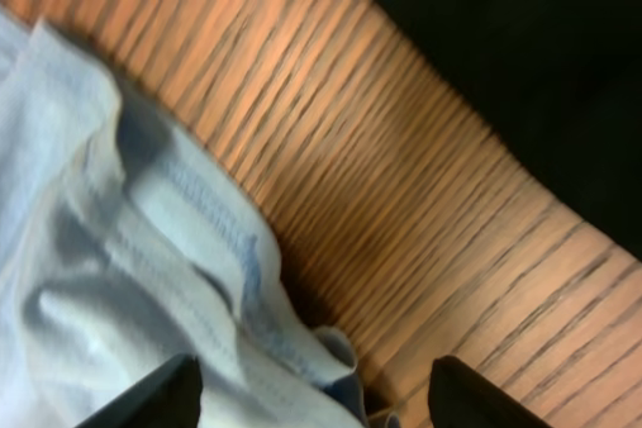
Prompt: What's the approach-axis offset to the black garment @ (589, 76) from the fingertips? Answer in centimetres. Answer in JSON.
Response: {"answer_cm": 3.4}

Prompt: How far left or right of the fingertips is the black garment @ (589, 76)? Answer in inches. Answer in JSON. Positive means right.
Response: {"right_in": 2.6}

